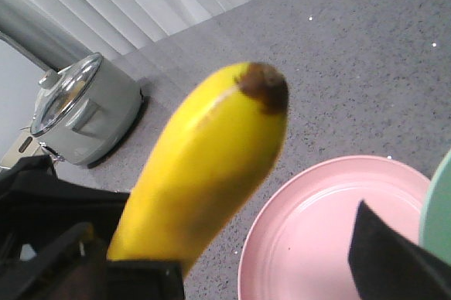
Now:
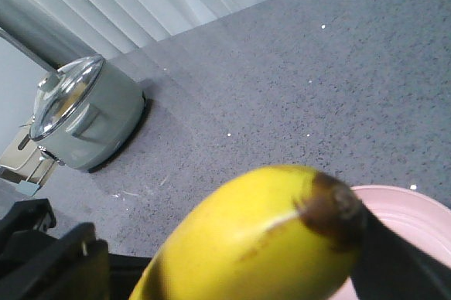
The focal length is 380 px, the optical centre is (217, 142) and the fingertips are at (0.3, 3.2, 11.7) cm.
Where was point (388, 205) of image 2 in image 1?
[364, 173]
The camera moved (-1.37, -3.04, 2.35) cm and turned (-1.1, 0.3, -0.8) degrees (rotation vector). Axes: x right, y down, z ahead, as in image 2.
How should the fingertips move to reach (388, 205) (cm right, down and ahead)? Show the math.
Match in image 1: (364, 173)
Lens distortion: small
Without the rotation = (364, 173) rotated by (1.1, -0.3, 0.8) degrees = (361, 168)
Disparity in y = 168 - 205 = -37 px
Pixels from centre = 168 - 142 = 26 px
Depth = (focal length · move down - pixels from centre · move ahead) / disparity = (380 · (-3.04) - 26 · 2.35) / (-37) = (-1155.2 - 61.1) / (-37) = -1216.3 / (-37) = 32.9 cm
Right of the camera ≈ 14.7 cm
Down from the camera ≈ 5.4 cm
From the fingertips = (right, down, depth) - fingertips = (14.7, 5.4, 32.9) - (0.3, 3.2, 11.7) = (14.4, 2.2, 21.2) cm
Is that point where the fingertips would close? no
